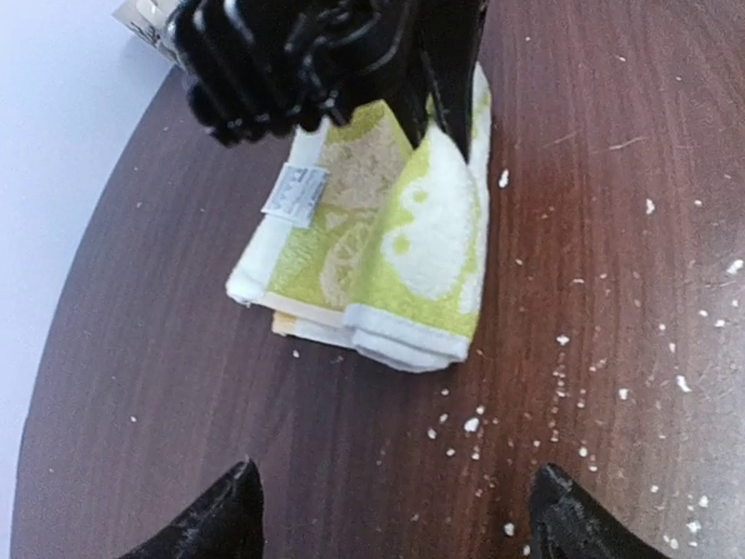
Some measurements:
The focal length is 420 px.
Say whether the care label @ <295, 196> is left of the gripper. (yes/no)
Yes.
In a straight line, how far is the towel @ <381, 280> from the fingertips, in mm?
Approximately 62 mm.
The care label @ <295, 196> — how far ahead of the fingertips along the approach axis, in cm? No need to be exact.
About 14 cm along the axis.
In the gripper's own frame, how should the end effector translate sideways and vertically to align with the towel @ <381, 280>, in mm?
Shift 4 mm left and 31 mm up.
